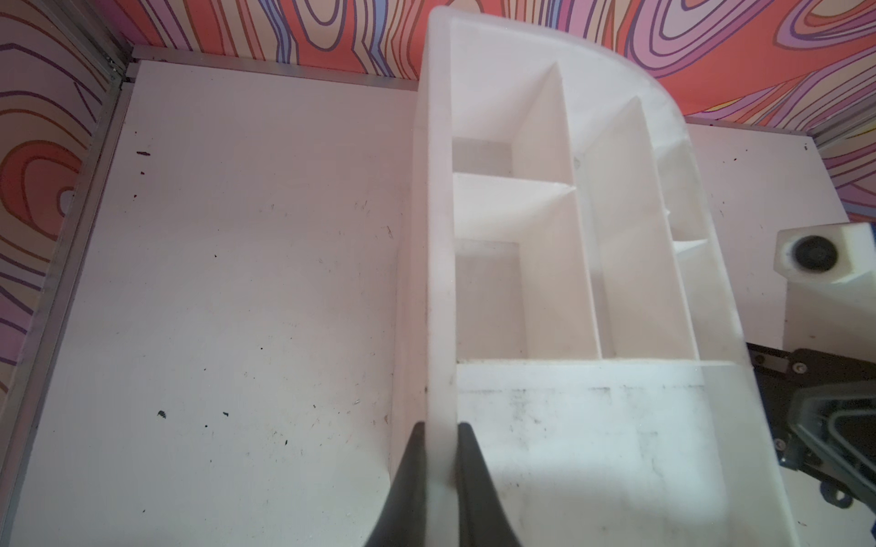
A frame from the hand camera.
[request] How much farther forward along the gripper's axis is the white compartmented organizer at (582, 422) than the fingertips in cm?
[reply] 3.9
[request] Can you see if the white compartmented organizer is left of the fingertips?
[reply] No
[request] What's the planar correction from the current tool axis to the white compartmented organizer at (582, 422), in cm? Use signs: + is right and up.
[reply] (6.9, -4.2)
